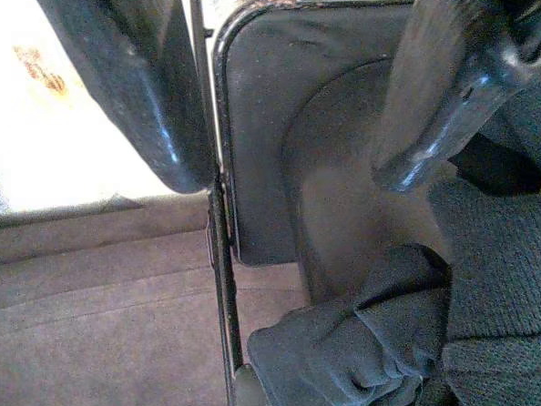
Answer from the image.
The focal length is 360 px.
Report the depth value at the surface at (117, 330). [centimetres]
53.1

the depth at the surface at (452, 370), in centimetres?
8.6

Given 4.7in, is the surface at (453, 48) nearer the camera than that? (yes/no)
yes

